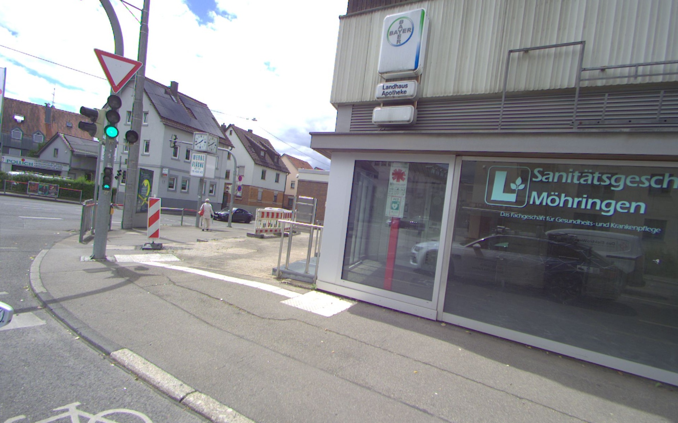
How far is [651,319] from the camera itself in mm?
6409

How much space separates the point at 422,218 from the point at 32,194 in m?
32.6

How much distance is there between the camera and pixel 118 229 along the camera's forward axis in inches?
571

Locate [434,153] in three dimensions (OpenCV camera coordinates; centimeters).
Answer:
(133, -92, 493)

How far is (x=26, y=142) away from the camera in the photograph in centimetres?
5371

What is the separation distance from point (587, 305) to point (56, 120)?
251ft

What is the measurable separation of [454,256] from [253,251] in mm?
6739

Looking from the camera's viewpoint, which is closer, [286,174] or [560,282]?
[560,282]

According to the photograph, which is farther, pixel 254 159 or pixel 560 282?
pixel 254 159

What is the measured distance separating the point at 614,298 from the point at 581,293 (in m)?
0.67

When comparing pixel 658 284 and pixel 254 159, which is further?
pixel 254 159

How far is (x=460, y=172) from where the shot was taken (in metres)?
4.86

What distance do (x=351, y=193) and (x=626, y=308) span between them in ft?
20.7

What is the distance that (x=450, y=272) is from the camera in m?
4.90

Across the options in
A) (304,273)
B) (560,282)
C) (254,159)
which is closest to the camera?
(304,273)

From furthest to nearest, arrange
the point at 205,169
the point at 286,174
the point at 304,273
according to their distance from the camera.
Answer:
the point at 286,174 → the point at 205,169 → the point at 304,273

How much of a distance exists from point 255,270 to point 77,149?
42.0 meters

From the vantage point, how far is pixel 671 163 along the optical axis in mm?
3707

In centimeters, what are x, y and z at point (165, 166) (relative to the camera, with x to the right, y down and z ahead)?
(-1718, -521, 3428)

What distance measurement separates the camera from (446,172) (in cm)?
492

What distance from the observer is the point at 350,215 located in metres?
5.76

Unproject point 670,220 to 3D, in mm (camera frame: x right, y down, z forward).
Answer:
(7156, -20, 7556)

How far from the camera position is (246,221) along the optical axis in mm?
34777
